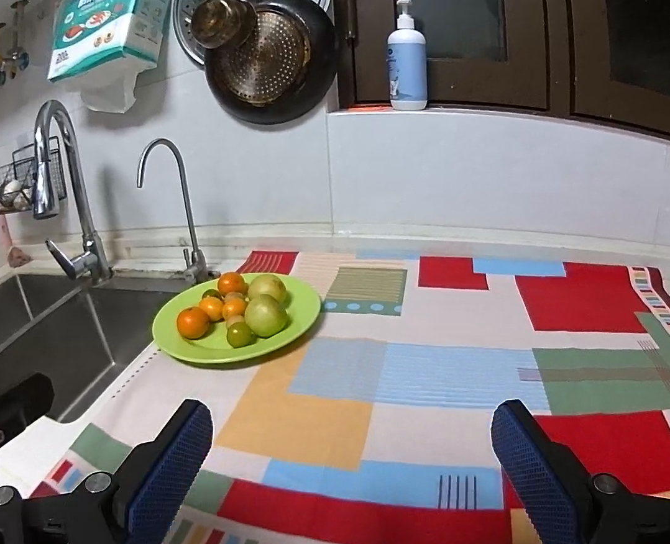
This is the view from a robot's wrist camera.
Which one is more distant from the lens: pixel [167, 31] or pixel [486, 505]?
Pixel [167, 31]
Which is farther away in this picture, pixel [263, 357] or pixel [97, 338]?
Pixel [97, 338]
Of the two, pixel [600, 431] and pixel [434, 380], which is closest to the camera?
Pixel [600, 431]
